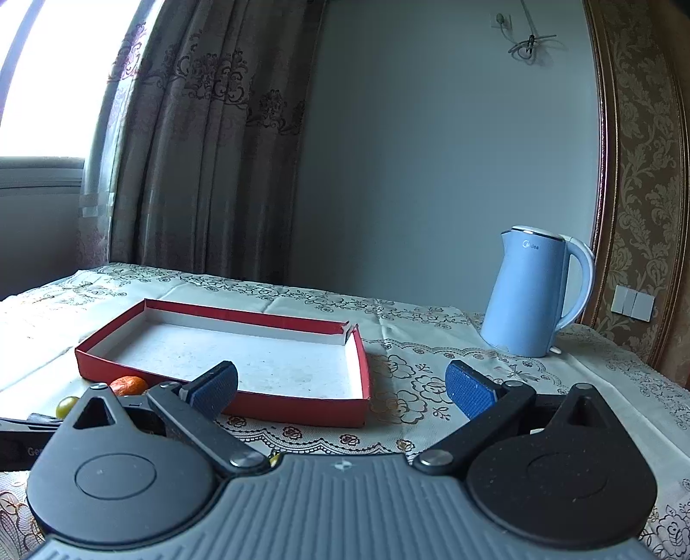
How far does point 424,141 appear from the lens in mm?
1160

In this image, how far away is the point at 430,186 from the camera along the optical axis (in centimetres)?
117.7

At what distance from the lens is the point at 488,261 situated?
3.673ft

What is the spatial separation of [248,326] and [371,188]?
3.234 feet

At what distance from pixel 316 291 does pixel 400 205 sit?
0.667 meters

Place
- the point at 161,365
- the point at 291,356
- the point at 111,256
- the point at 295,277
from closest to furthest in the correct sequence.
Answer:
1. the point at 161,365
2. the point at 291,356
3. the point at 111,256
4. the point at 295,277

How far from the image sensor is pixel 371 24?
1.143 metres

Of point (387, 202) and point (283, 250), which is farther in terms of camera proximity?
point (283, 250)

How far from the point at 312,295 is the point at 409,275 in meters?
0.653

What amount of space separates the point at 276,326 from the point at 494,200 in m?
0.981

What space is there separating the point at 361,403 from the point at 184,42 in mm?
1038

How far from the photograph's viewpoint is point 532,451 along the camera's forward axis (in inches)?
2.05

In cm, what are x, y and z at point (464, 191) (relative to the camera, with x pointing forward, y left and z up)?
(112.2, -46.2, 35.9)

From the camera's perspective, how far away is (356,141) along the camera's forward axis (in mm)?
1277

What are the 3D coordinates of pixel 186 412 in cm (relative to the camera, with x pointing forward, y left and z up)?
(7.3, 4.0, -3.3)

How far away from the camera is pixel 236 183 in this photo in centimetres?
106.4

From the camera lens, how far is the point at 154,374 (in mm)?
256

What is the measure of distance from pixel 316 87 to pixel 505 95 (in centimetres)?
84.4

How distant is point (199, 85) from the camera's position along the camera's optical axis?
814 millimetres

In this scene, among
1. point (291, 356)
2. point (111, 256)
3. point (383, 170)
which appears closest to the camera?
point (291, 356)

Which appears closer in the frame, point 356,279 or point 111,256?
point 111,256

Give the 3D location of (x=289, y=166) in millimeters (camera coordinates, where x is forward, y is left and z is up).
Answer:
(1382, 237, 542)
